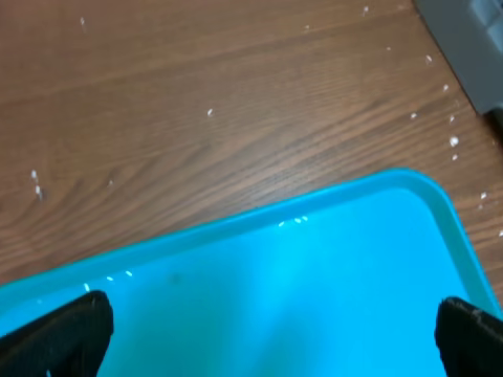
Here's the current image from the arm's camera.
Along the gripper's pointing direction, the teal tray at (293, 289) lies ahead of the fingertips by 15.0 centimeters.
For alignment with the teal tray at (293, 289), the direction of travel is right.
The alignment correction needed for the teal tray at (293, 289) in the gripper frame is 1.5 centimeters right and 12.9 centimeters down.
